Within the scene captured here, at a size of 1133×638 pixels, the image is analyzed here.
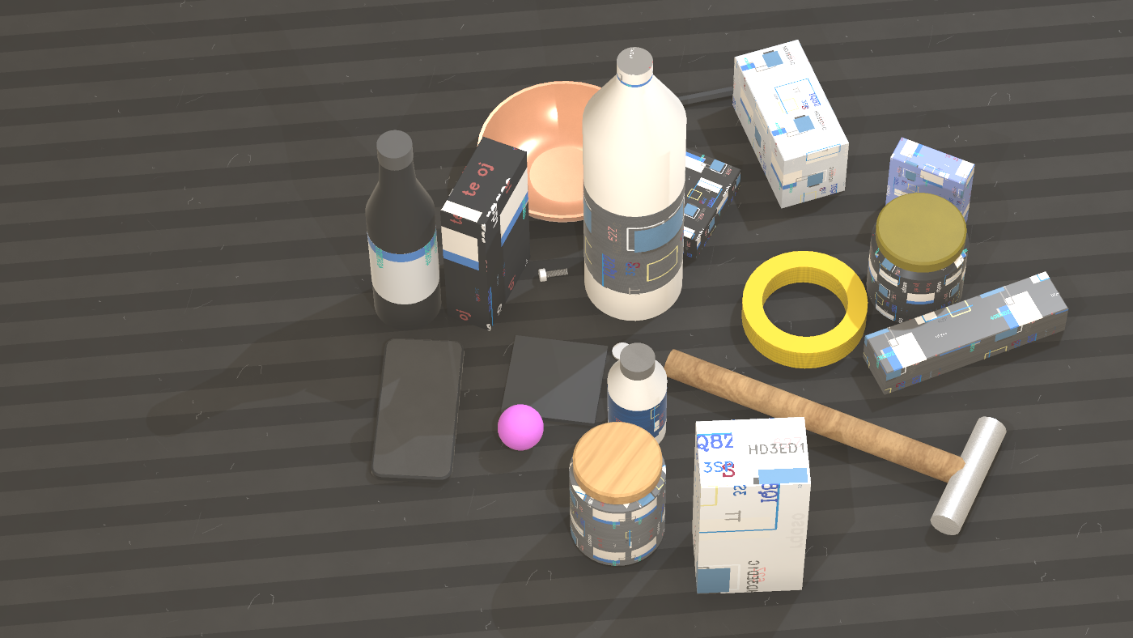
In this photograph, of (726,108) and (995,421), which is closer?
(995,421)

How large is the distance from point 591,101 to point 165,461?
488 millimetres

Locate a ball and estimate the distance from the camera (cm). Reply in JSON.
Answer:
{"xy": [520, 427], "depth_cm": 301.1}

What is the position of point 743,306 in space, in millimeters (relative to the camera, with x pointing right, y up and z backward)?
(156, 11, -3097)

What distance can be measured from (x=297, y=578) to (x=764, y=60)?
2.138 feet

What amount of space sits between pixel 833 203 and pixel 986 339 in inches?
8.48

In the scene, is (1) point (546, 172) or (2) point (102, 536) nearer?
(2) point (102, 536)

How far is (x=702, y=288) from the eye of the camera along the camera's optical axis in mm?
3138

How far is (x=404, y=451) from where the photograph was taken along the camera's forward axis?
119.39 inches

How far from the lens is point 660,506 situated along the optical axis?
2.931 meters

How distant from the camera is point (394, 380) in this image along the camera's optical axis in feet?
10.088

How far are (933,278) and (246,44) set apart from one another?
0.709m

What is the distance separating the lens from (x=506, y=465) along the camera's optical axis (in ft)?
9.949

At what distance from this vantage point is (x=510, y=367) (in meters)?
3.086

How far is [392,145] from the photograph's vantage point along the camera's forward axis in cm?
294.3

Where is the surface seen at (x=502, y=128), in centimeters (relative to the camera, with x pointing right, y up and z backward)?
(-5.8, 17.5, -321.3)

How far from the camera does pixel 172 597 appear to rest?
9.715 feet

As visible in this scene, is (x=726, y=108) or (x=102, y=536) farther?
(x=726, y=108)
